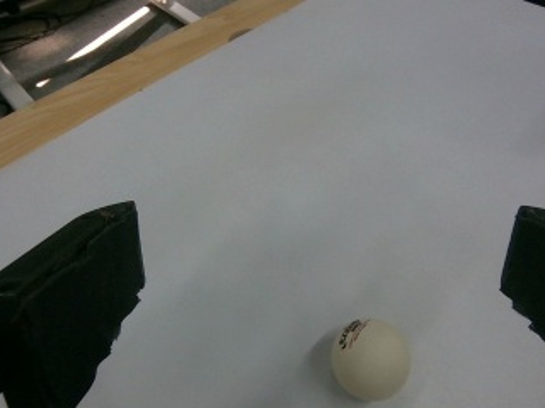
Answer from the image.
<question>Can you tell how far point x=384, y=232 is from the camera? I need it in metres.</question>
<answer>0.255 m</answer>
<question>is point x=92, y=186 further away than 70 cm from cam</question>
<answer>No</answer>
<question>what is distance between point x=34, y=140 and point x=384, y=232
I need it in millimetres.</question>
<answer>334 mm</answer>
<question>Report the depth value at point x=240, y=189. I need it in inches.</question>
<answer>11.2 in</answer>
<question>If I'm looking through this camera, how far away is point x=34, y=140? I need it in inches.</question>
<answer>14.3 in</answer>
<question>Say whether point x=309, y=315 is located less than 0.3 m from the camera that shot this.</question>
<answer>Yes</answer>
